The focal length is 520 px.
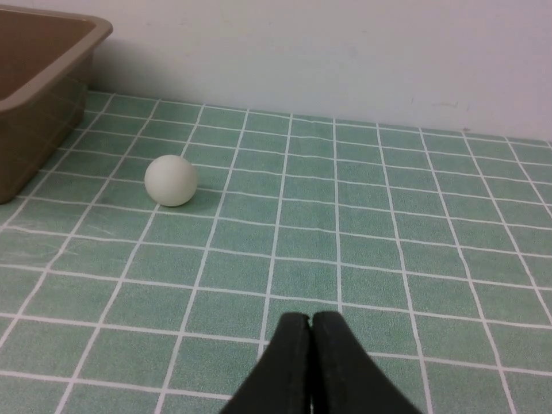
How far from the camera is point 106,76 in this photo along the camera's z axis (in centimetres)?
59.1

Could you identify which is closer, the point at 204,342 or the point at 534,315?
the point at 204,342

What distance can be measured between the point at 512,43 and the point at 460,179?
15.8 centimetres

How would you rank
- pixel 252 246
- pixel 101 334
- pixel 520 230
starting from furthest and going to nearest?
pixel 520 230
pixel 252 246
pixel 101 334

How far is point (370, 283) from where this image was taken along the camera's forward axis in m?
0.365

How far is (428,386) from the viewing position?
29.6cm

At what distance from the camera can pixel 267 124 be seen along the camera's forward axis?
56.8 cm

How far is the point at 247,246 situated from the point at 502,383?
192 mm

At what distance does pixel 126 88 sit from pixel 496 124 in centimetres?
41.9

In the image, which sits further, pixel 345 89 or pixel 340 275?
pixel 345 89

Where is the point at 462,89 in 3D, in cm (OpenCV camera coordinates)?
(20.3, -12.8, 56.6)

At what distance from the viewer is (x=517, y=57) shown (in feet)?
1.775

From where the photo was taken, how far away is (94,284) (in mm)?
342

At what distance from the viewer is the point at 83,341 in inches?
11.94

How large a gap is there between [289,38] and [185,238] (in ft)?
0.880

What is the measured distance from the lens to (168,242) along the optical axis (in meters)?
0.384

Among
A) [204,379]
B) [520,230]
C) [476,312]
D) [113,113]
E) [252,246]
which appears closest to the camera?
[204,379]

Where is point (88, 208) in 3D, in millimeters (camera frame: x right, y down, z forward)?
(-145, 1, 410)

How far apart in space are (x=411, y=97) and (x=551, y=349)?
0.328m

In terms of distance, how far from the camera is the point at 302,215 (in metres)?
0.428

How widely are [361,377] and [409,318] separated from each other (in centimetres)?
26.9

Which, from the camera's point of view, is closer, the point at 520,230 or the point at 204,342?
the point at 204,342

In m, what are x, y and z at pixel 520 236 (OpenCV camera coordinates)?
(0.204, 0.024, 0.430)
